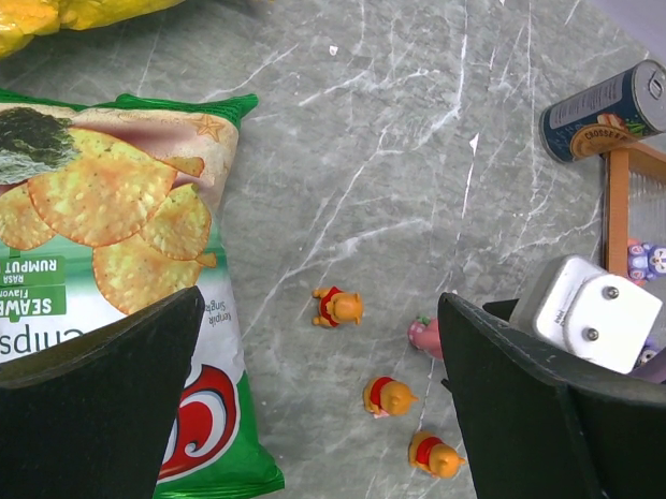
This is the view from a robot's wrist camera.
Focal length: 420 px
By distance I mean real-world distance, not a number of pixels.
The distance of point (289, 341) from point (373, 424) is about 4.2 inches.
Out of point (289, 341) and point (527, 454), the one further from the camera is point (289, 341).
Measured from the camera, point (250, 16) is 14.1 inches away.
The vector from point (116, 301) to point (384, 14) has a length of 14.5 inches.
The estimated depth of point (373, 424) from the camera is 14.2 inches.
